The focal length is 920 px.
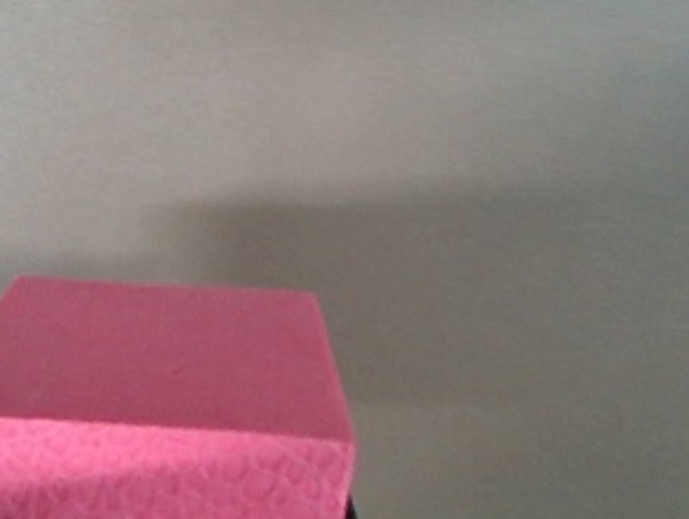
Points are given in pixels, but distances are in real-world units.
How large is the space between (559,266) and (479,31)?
0.07 metres

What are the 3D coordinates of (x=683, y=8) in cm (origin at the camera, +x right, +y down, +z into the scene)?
(8.8, -6.7, 25.4)

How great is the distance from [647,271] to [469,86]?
7.4 cm

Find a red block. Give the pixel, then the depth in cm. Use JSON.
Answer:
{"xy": [140, 439], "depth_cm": 12.3}

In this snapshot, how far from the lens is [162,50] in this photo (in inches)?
9.25

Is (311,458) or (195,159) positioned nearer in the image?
(311,458)

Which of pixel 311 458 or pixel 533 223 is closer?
pixel 311 458

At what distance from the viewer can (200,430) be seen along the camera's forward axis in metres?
0.12

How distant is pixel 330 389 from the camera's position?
142 mm

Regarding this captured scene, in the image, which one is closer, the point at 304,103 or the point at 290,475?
the point at 290,475

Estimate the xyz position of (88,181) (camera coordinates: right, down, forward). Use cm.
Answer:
(-6.9, -2.1, 24.1)

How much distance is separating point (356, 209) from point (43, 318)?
0.12 m

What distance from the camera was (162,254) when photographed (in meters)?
0.25

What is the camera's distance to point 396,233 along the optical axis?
258 millimetres

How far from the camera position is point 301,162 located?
0.817 feet

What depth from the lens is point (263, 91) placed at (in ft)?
0.80

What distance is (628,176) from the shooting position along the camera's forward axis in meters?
0.27

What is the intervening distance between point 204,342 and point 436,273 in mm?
123
